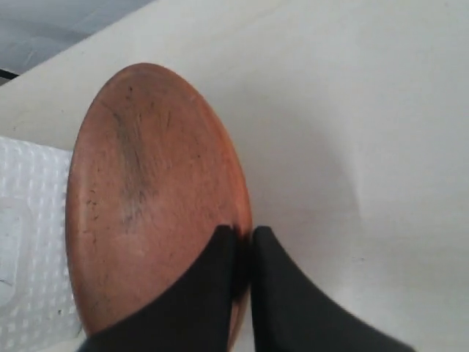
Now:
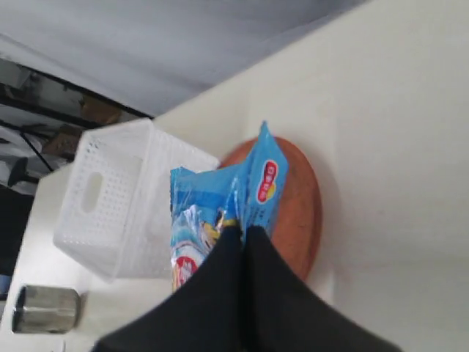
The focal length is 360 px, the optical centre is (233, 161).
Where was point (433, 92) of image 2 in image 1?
[444, 70]
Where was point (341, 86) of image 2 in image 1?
[282, 52]
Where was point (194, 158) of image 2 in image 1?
[52, 168]
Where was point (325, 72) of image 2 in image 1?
[252, 29]
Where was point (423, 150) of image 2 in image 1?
[432, 169]
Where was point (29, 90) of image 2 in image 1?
out of view
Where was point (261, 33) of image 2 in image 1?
out of view
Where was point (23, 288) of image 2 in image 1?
out of view
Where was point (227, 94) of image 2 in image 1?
[98, 58]
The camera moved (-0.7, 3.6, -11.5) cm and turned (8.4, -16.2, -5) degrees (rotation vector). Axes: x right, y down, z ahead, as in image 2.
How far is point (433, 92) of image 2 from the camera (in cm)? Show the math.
Same point in image 1: (444, 70)
Lens distortion: small
Without the rotation = (444, 70) rotated by (-8.4, 16.2, 5) degrees = (612, 137)
Parallax in x = 612 - 433 = 179 px
Pixels from centre = 612 - 233 = 379 px
Depth = (focal length * move right - pixels from centre * move ahead) / parallax = (360 * (-0.7) - 379 * (-11.5)) / 179 = (-252 - (-4358.5)) / 179 = 4106.5 / 179 = 22.9 cm
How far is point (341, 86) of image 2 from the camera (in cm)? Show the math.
Same point in image 1: (282, 52)
Lens distortion: small
Without the rotation = (282, 52) rotated by (-8.4, 16.2, 5) degrees = (397, 111)
Parallax in x = 397 - 341 = 56 px
Pixels from centre = 397 - 233 = 164 px
Depth = (focal length * move right - pixels from centre * move ahead) / parallax = (360 * (-0.7) - 164 * (-11.5)) / 56 = (-252 - (-1886)) / 56 = 1634 / 56 = 29.2 cm
